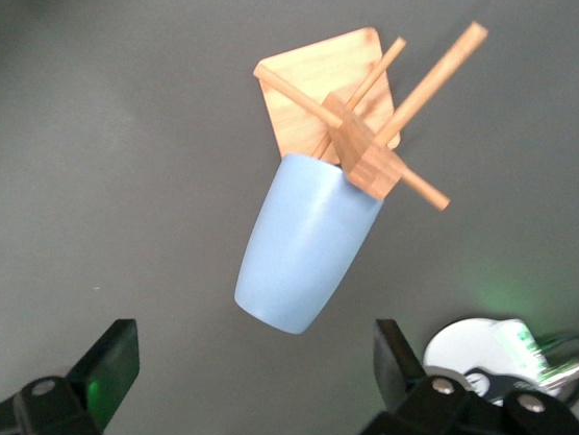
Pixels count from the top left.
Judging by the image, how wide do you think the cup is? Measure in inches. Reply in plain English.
The cup is roughly 2.7 inches across.
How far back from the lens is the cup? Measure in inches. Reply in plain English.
The picture puts the cup at a depth of 9.7 inches.
